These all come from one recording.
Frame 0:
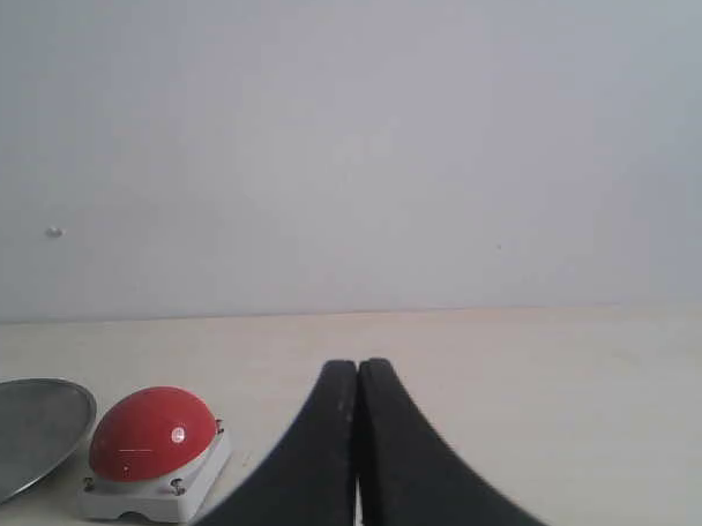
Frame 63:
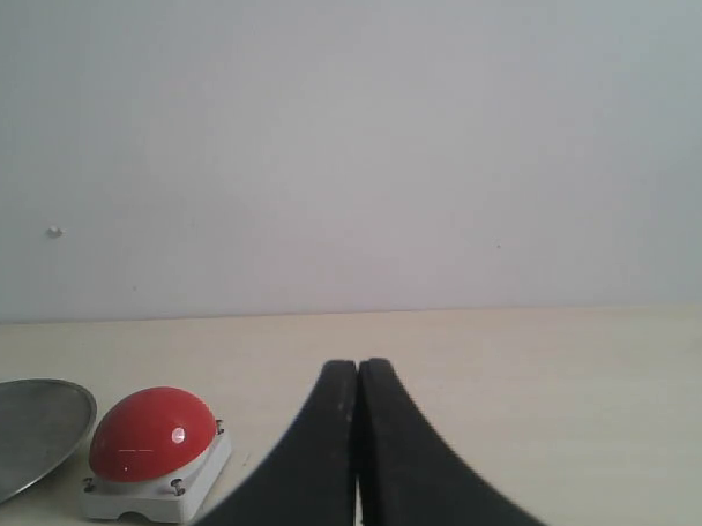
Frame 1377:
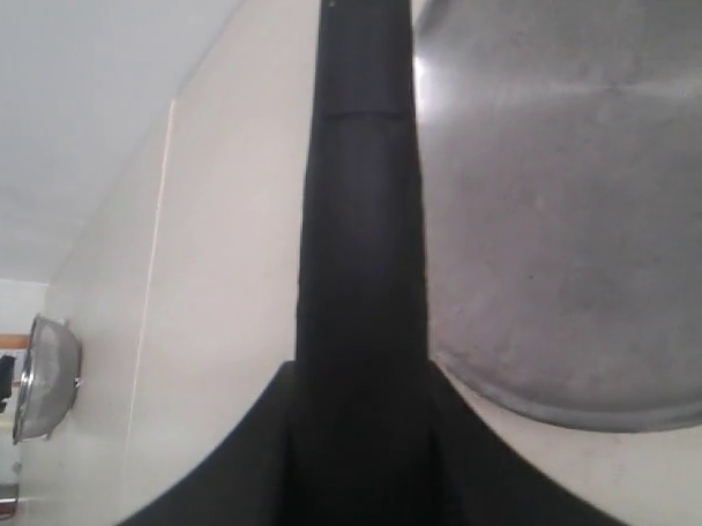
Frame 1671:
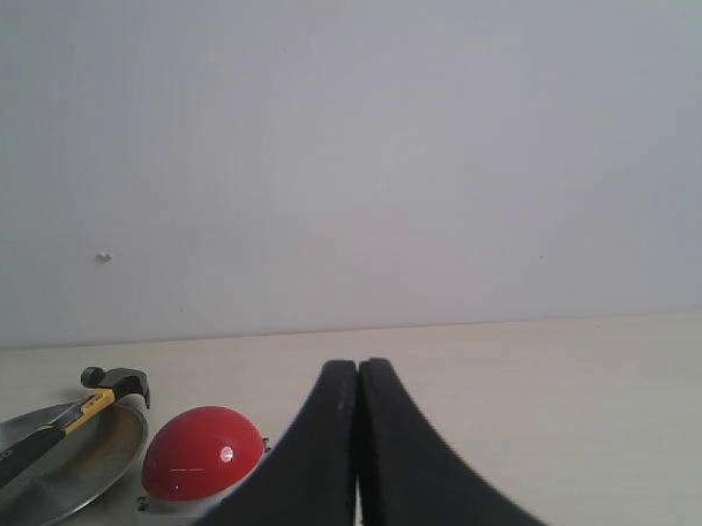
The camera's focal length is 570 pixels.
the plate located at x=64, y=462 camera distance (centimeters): 52.9
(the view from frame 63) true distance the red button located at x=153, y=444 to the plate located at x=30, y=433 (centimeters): 18.8
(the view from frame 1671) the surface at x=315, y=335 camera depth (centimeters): 72.2
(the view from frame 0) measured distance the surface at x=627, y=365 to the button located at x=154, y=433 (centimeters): 43.3
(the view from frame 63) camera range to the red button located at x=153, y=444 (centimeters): 40.3
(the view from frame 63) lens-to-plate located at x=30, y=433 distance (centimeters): 51.6
